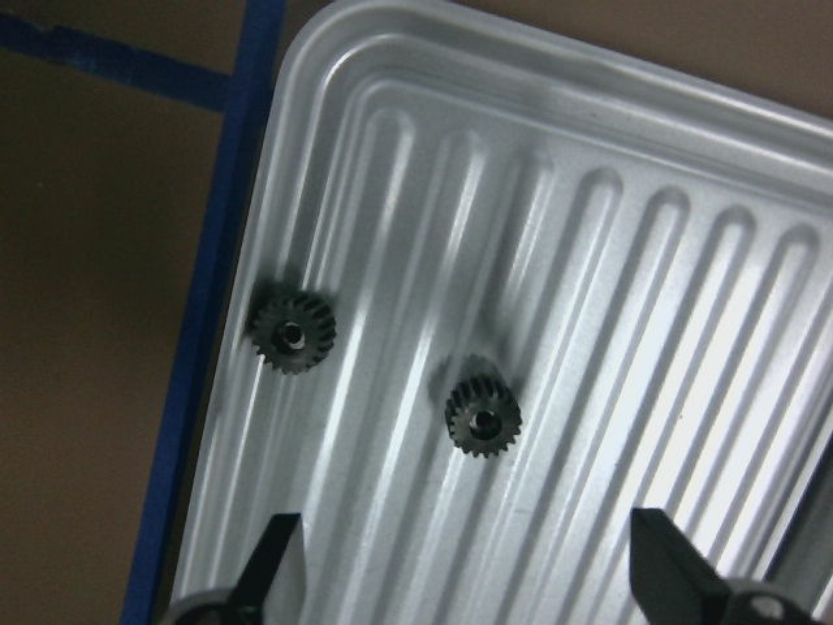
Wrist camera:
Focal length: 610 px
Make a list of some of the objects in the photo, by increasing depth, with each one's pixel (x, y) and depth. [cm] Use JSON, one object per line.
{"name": "black metal gear", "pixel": [294, 332], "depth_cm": 16.8}
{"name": "silver metal tray", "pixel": [573, 285], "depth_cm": 17.4}
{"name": "black metal gear", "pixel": [483, 417], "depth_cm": 17.7}

